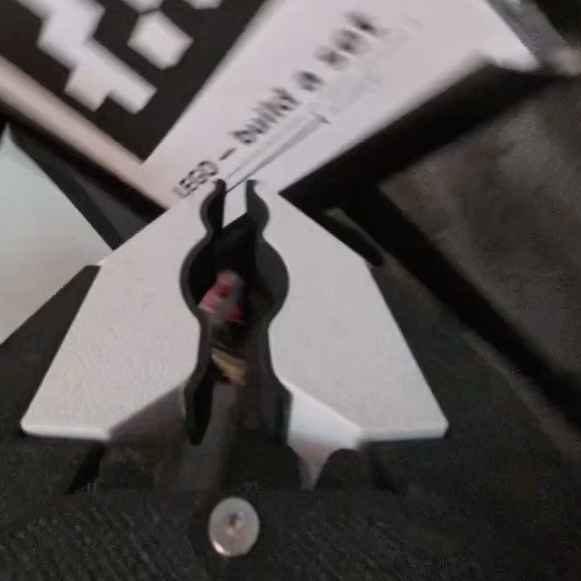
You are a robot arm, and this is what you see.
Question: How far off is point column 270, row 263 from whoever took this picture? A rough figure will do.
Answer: 4 inches.

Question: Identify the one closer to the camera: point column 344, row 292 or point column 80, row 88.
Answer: Point column 344, row 292.

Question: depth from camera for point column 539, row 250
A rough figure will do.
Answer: 47 inches.

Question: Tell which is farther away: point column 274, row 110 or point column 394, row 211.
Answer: Point column 394, row 211.

